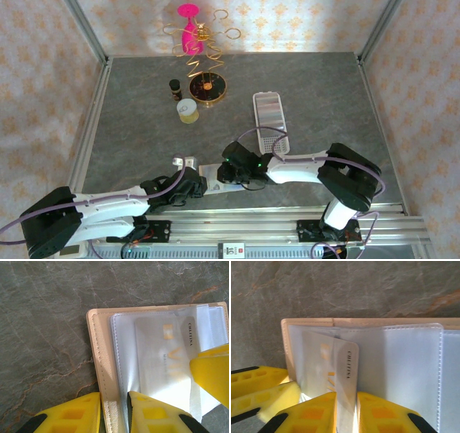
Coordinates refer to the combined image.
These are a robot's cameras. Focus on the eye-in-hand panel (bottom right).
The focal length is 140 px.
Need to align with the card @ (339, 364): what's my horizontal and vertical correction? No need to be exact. left by 6 mm and up by 18 mm
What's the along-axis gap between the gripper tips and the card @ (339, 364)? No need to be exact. 13 mm
